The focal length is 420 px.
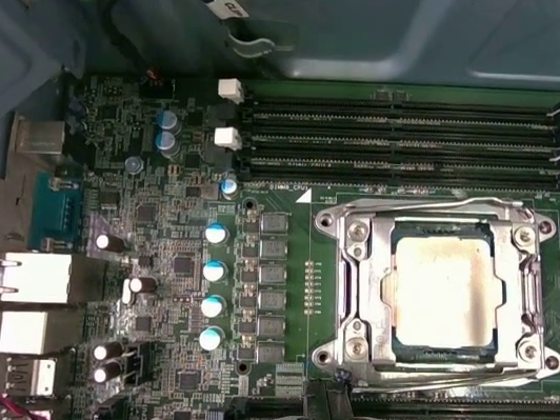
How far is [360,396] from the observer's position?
160 millimetres

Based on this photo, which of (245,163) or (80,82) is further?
(80,82)

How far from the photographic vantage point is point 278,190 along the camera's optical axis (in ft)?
0.59

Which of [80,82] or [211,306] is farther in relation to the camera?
[80,82]

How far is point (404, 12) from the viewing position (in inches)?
5.80

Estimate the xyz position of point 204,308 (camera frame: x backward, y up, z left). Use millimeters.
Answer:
(-162, -38, 29)

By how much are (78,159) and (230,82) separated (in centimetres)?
6.8

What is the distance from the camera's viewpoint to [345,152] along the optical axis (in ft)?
0.59

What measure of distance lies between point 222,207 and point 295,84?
2.51 inches

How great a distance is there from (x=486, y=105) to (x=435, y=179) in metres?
0.04

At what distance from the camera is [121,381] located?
158 mm

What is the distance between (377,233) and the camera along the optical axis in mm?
168

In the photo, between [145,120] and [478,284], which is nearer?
[478,284]

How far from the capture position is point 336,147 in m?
0.18

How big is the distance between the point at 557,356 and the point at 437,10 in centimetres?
14.4

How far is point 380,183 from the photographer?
0.18 metres

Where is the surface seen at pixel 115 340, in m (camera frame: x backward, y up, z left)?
(-0.169, -0.053, 0.067)

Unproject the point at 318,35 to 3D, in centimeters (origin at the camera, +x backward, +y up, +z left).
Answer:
(-16.3, 6.7, -1.5)

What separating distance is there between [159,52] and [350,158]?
0.293ft

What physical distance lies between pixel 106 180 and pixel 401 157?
0.415ft

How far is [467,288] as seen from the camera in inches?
6.38
